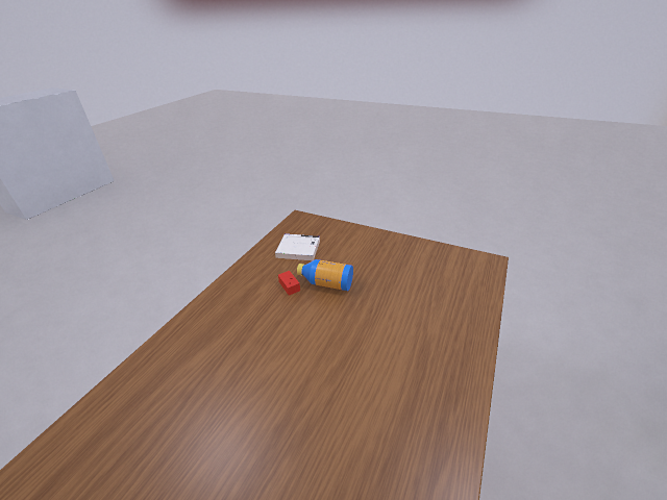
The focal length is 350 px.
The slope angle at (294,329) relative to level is 0°.
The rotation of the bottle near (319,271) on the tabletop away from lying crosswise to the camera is 17°.
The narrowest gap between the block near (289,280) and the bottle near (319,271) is 10 mm.
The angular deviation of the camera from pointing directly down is 54°.
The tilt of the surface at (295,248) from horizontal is 1°.
